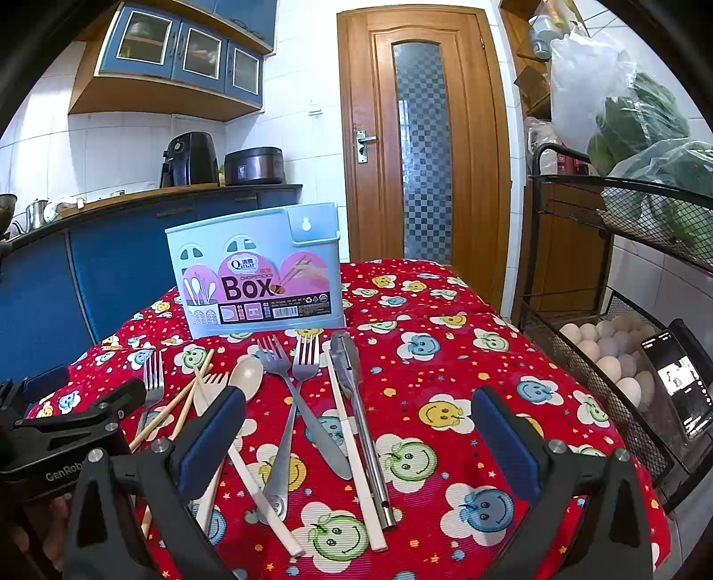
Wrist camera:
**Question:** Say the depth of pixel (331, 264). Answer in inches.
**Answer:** 10.6

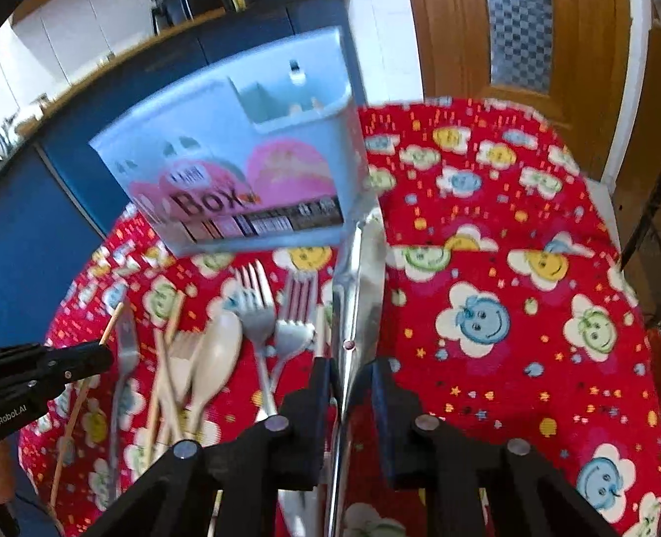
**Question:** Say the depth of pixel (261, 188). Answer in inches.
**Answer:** 6.9

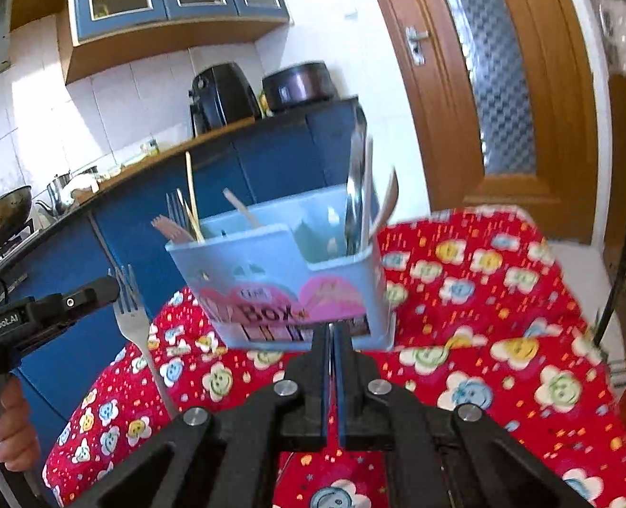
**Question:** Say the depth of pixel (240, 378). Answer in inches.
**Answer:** 9.9

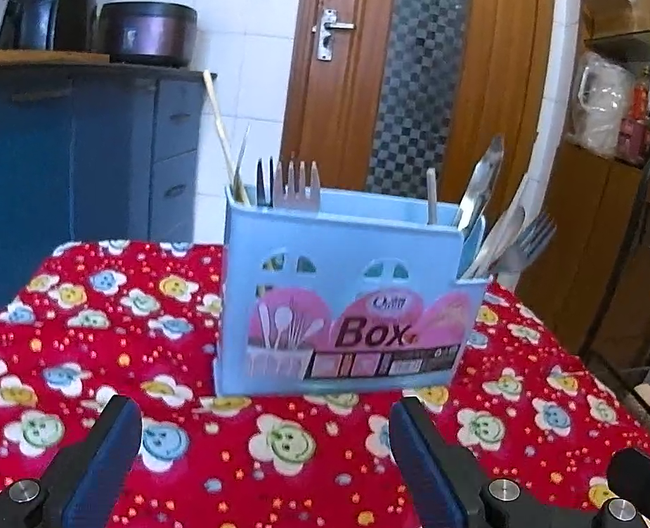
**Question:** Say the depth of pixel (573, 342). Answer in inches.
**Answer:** 39.8

